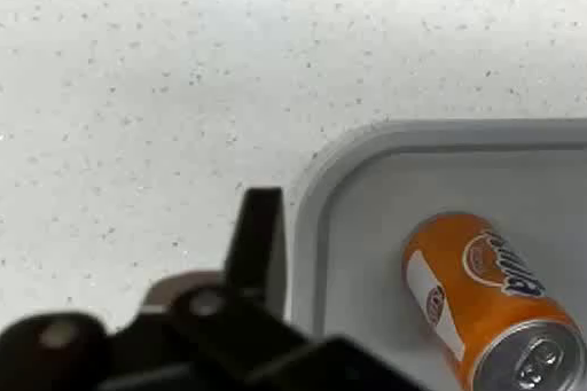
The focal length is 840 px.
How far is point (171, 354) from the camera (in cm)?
11.0
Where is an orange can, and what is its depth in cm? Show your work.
Location: (506, 330)
Edge pixels: (437, 338), (541, 282)
Span in the image = √((541 − 437)² + (338 − 282)²) = 118 px
Physical span ≈ 5.3 cm
Depth = focal length × physical span ÷ span in the image = 840 × 5.3 ÷ 118 = 37.7 cm
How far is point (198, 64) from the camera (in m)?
0.39
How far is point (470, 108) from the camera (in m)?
0.43
